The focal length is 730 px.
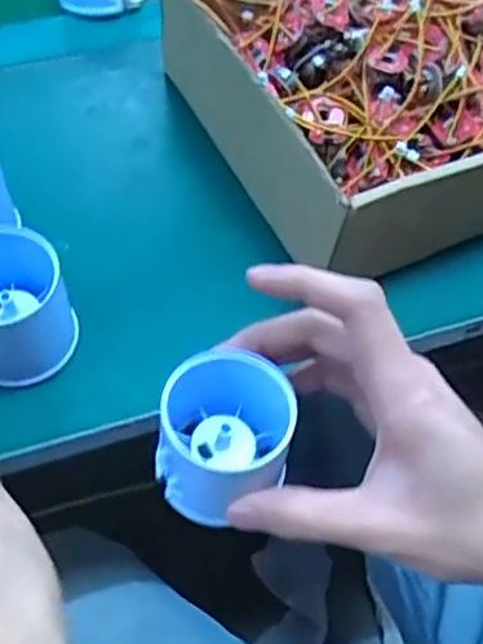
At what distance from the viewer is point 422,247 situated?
37.2 cm

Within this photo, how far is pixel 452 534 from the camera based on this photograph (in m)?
0.258

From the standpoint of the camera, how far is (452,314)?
1.218 ft

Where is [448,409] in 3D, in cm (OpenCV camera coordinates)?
(7.5, 3.2, 26.4)

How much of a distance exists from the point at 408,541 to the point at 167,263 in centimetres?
19.5

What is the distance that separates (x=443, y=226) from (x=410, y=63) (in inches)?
3.33

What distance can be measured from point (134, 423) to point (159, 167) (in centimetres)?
16.5

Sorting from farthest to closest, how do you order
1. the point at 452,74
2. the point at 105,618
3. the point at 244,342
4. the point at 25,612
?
the point at 105,618
the point at 452,74
the point at 244,342
the point at 25,612

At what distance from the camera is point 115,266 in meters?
0.383

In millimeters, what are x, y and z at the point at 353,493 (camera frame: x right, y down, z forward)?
(41, 63, 265)

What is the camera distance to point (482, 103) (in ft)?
1.238

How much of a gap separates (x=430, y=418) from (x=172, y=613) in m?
0.290

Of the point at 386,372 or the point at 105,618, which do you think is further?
the point at 105,618

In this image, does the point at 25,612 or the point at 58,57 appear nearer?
the point at 25,612

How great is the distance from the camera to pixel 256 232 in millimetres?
387

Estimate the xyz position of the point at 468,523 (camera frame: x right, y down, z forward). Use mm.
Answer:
(81, 72, 260)

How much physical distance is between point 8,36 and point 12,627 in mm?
372

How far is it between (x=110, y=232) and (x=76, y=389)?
0.333 ft

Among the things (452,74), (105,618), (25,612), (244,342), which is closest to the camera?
(25,612)

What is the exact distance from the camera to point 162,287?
37.8cm

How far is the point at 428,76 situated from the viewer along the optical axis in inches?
14.32

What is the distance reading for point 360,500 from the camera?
0.865 feet

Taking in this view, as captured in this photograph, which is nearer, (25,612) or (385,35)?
(25,612)
